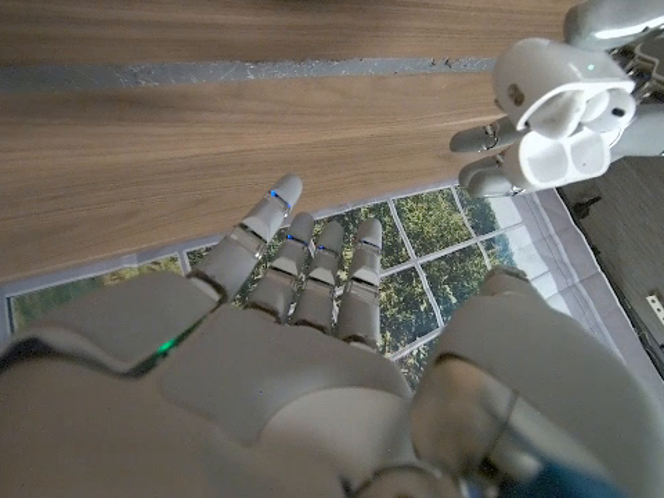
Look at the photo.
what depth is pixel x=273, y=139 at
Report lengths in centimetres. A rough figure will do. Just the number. 37
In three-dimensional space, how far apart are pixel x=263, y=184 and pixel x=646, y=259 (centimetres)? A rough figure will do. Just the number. 204
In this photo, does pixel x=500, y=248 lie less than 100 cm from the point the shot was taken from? Yes
